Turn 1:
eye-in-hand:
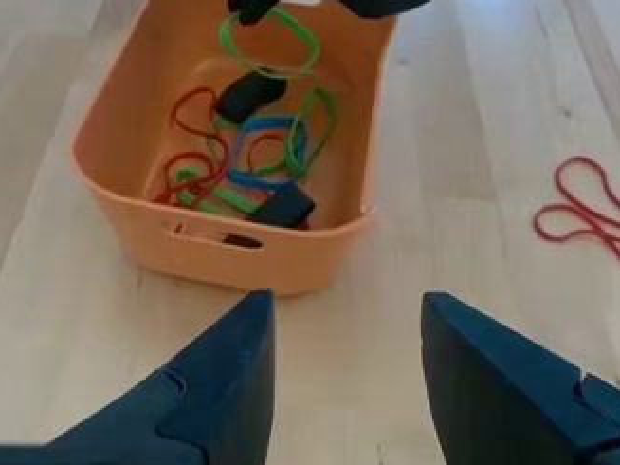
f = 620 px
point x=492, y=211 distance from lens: 15.0 in
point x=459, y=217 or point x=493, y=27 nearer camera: Point x=459, y=217
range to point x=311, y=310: 12.9 in
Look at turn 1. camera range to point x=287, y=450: 11.2 in
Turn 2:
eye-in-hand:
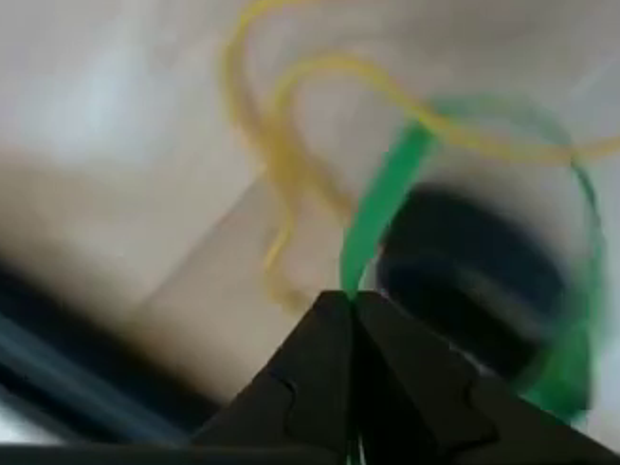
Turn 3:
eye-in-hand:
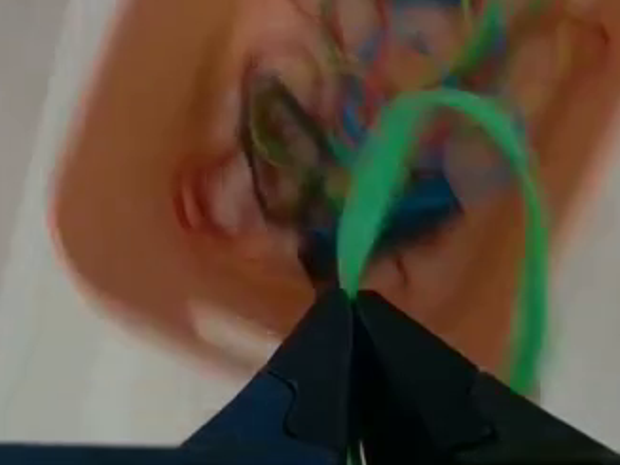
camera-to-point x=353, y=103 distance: 8.8 in
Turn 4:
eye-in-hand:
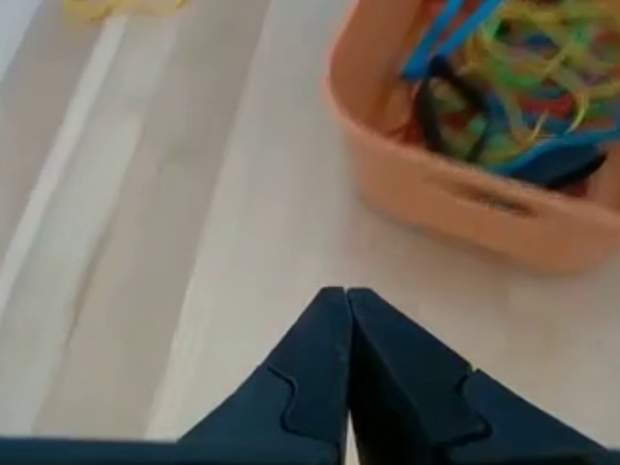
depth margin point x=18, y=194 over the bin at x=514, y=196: 3.1 in
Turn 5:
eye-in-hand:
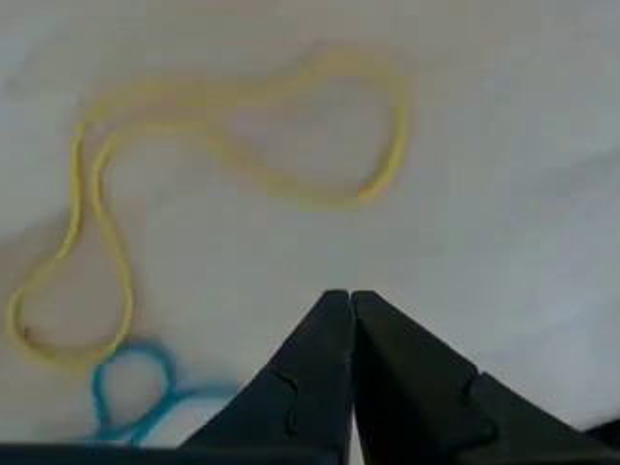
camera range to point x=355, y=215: 6.6 in
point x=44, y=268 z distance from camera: 6.5 in
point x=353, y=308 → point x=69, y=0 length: 4.0 in
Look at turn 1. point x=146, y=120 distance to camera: 14.1 in
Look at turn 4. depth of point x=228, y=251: 11.2 in
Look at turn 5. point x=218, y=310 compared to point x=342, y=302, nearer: Point x=342, y=302
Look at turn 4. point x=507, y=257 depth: 10.8 in
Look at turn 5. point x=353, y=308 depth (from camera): 3.9 in
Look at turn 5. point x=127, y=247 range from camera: 6.5 in
